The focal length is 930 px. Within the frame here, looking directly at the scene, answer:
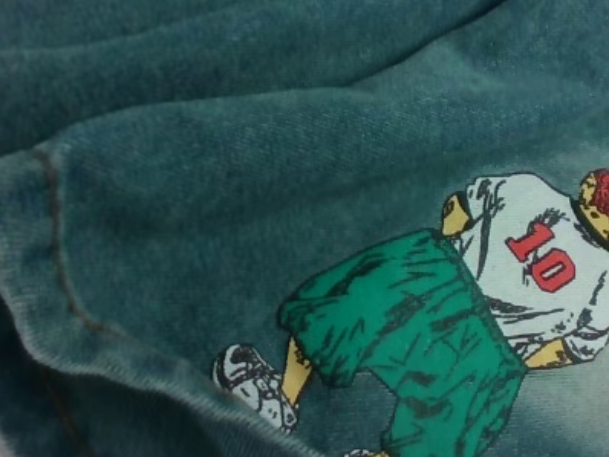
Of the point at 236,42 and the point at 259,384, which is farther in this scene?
the point at 236,42

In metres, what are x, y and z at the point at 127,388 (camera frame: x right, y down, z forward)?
(-0.034, 0.031, 0.180)

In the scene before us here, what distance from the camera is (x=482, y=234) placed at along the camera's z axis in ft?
0.831

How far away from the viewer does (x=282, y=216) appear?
0.219 meters

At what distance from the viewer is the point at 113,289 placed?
19.0cm

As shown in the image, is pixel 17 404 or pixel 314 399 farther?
pixel 314 399

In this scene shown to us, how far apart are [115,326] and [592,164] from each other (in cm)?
17.0

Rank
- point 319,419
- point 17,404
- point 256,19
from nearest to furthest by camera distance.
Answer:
point 17,404, point 319,419, point 256,19

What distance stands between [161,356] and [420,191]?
94 millimetres

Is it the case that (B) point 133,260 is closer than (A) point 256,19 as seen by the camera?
Yes

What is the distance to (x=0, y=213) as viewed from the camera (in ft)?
0.576

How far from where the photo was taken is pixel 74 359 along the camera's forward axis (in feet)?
0.569

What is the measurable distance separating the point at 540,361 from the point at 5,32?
0.156 m

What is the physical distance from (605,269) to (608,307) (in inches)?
0.50

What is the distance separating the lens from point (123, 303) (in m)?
0.190

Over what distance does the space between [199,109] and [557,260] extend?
0.117 metres

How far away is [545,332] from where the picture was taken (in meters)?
0.249

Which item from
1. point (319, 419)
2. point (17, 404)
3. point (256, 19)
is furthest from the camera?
point (256, 19)

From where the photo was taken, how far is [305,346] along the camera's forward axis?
0.690 ft

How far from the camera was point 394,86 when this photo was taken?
0.242 meters

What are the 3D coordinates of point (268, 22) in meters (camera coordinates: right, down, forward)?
(-0.009, -0.052, 0.236)

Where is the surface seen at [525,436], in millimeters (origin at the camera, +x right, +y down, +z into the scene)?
(55, 52, 231)

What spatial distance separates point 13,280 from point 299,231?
0.072 meters
